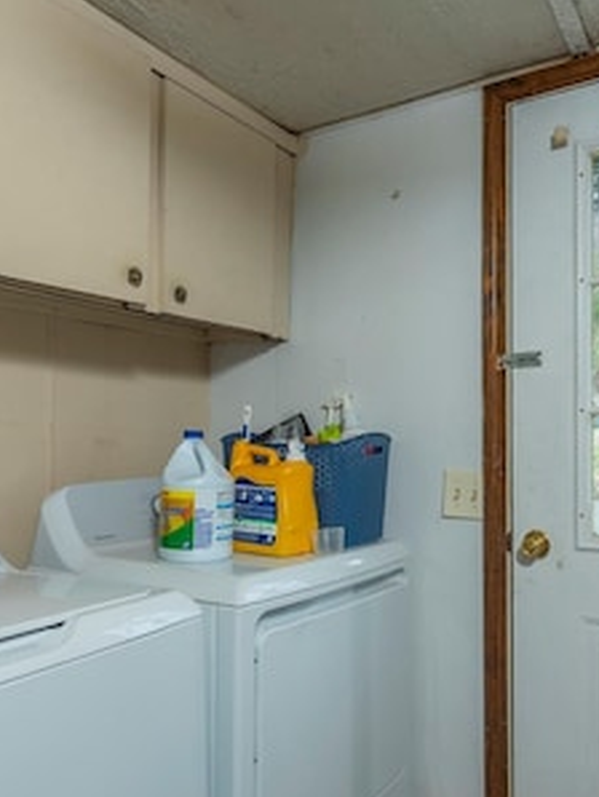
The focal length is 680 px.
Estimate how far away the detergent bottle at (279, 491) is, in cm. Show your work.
Opposite edges: (273, 447), (273, 558)
Real size ≈ 25.6 cm
Size in pixels = 558 − 447 = 111 px
Distance = focal length × real size ÷ size in pixels = 680 × 25.6 ÷ 111 = 156.8 cm
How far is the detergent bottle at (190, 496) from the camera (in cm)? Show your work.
Opposite edges: (195, 428), (194, 563)
Real size ≈ 28.7 cm
Size in pixels = √((195 − 194)² + (563 − 428)²) = 135 px
Distance = focal length × real size ÷ size in pixels = 680 × 28.7 ÷ 135 = 144.6 cm
